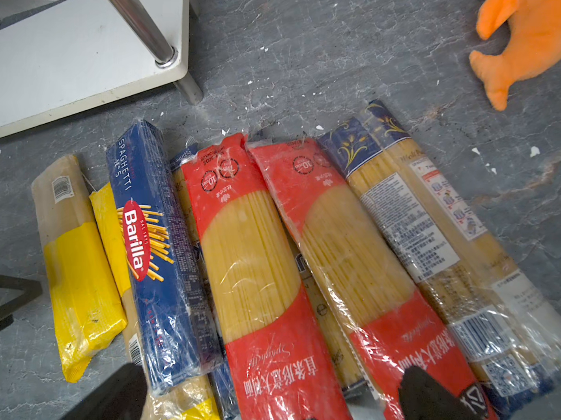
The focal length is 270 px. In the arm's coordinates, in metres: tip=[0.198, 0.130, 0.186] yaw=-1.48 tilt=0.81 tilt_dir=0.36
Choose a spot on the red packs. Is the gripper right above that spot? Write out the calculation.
Red packs: pixel (258, 255)
Going straight down, the gripper lands at: (310, 342)
Error right in the picture ≈ -0.042 m
Error up in the picture ≈ 0.066 m
Picture right, in the arm's axes = (cos(yaw), sin(yaw)) = (cos(-1.48), sin(-1.48)) = (0.091, -0.996)
Picture up, in the arm's axes = (-sin(yaw), cos(yaw)) = (0.996, 0.091)
Move = error right × picture right + error up × picture up = -0.042 × (0.091, -0.996) + 0.066 × (0.996, 0.091) = (0.062, 0.048) m
New position = tip + move = (0.198, 0.130) + (0.062, 0.048) = (0.260, 0.178) m
Length of the move = √(0.062² + 0.048²) = 0.078 m
Lined up (within 0.02 m)? 0.078 ≥ 0.02, so no
